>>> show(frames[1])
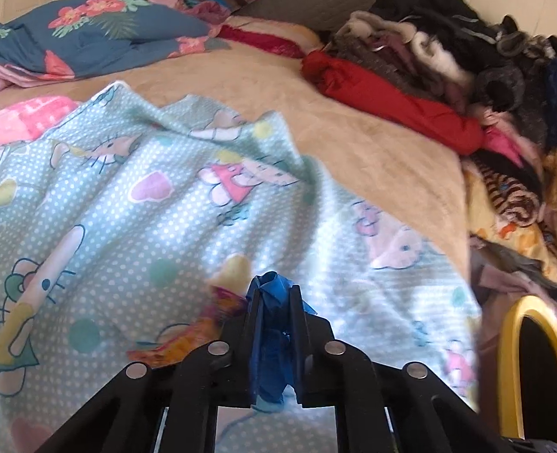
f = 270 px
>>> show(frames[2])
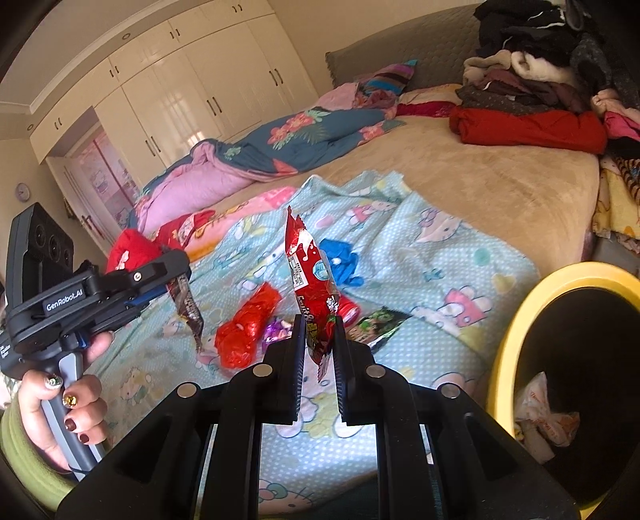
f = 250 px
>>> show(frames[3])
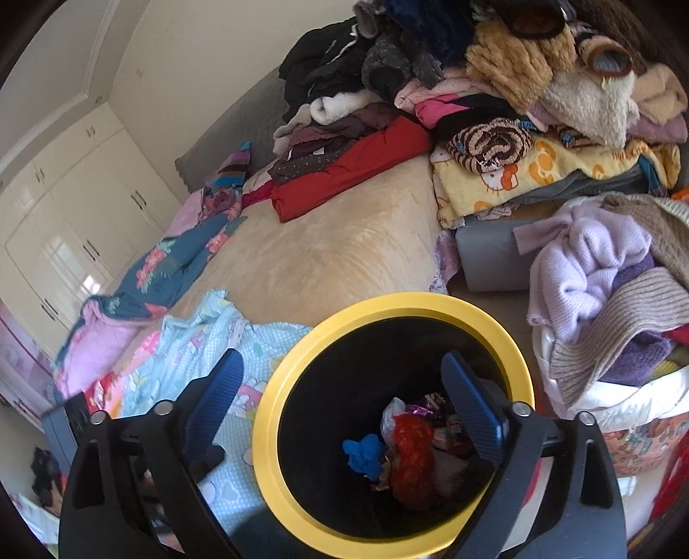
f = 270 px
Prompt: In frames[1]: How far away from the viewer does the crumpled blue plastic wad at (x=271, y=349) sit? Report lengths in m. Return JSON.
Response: {"answer_m": 0.104}

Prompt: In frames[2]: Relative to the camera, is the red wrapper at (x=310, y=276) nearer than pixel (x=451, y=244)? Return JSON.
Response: {"answer": true}

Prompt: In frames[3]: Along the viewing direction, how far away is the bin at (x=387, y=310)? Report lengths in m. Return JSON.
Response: {"answer_m": 0.289}

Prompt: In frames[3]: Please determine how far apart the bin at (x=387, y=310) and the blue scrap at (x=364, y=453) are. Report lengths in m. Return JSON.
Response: {"answer_m": 0.224}

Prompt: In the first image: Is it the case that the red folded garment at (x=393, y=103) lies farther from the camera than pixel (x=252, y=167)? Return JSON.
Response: {"answer": true}

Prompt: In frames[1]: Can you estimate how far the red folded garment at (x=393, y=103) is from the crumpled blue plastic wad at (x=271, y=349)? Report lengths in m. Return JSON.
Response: {"answer_m": 0.614}

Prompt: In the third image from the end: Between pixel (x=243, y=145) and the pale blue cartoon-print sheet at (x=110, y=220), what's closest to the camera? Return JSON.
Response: {"answer": "pale blue cartoon-print sheet at (x=110, y=220)"}

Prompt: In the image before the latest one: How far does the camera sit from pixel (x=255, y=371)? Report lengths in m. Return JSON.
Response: {"answer_m": 0.077}

